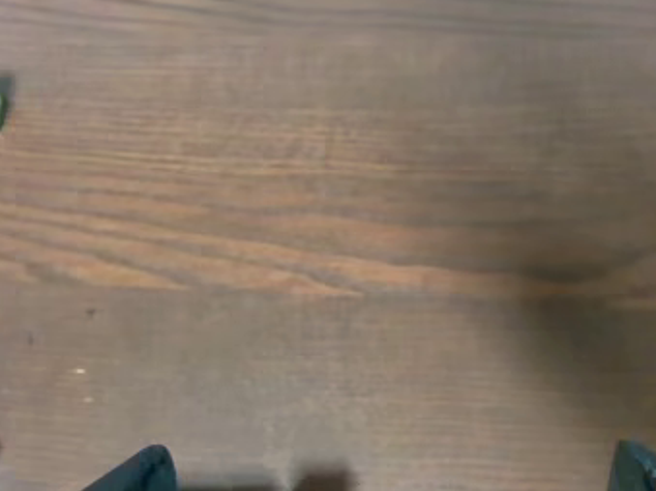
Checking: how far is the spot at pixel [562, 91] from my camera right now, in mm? 400 mm
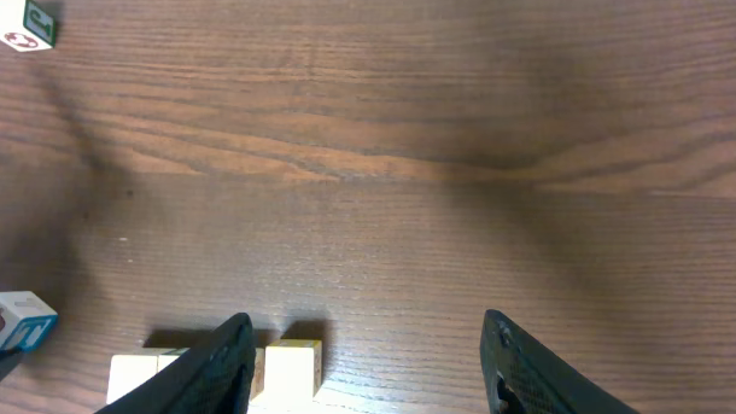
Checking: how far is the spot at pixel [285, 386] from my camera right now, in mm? 233 mm
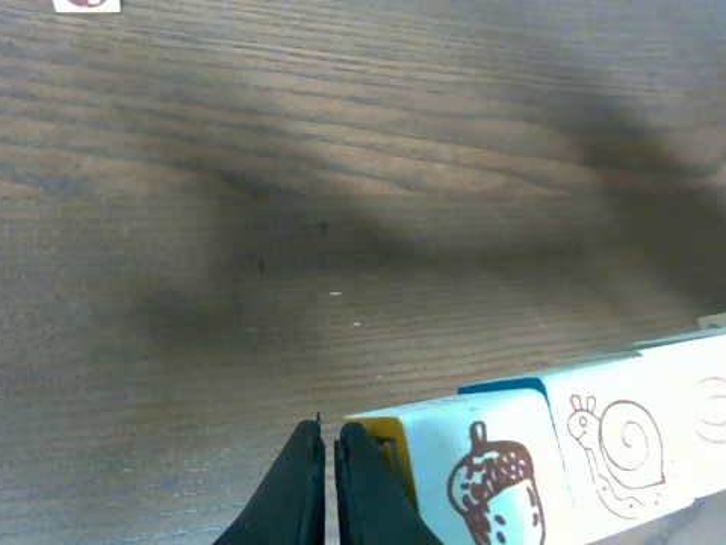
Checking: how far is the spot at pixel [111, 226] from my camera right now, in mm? 214 mm
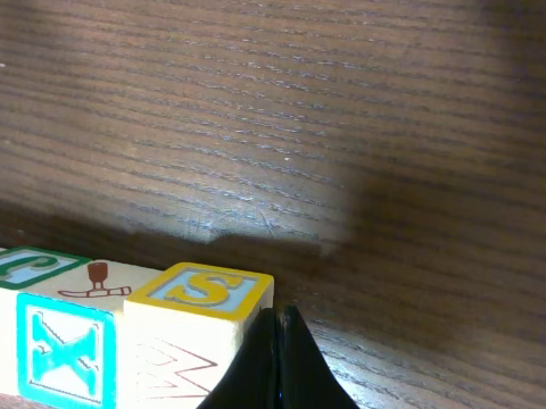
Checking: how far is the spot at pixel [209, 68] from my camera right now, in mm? 109 mm
